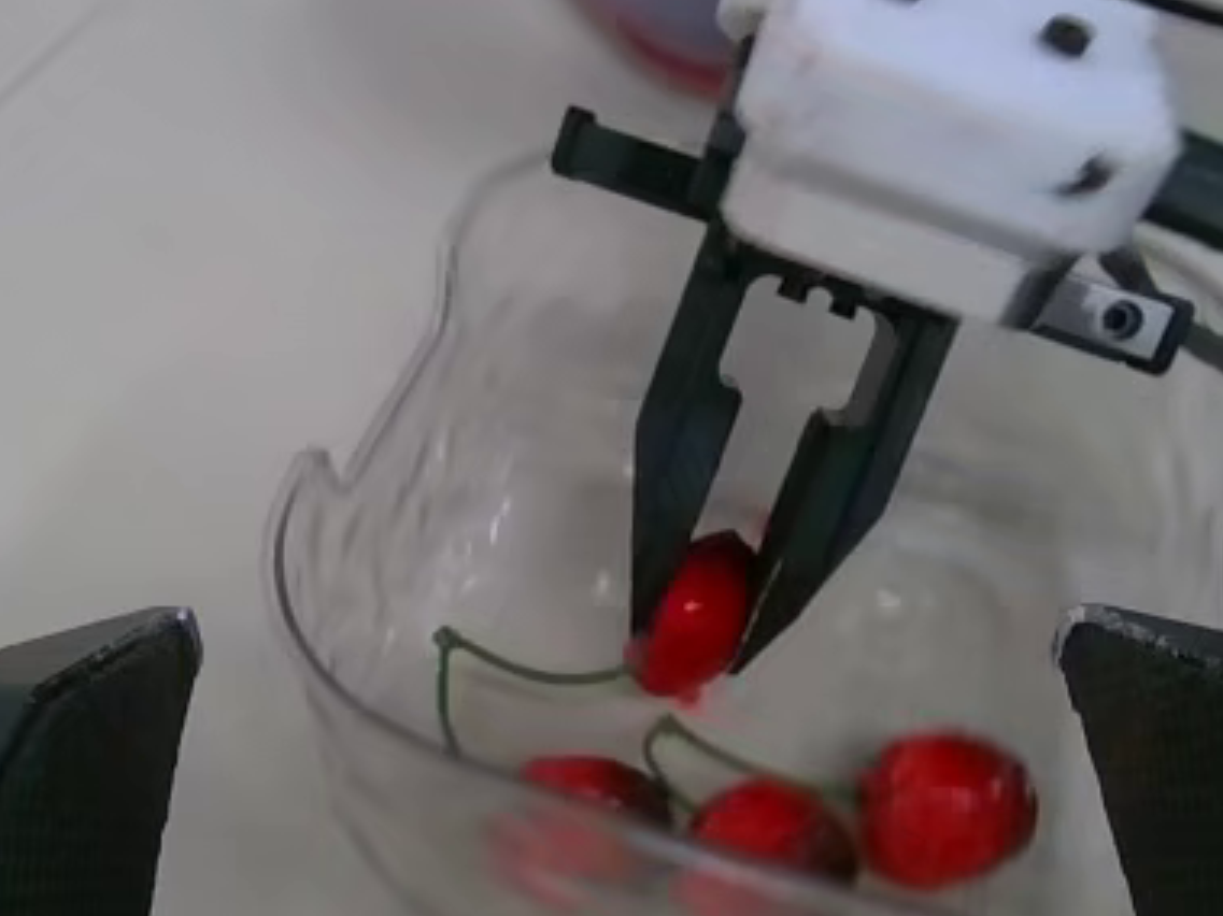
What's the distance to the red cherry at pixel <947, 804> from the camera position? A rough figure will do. That's 22 centimetres.
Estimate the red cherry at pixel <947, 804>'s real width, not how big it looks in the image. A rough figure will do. I'd say 3 centimetres.
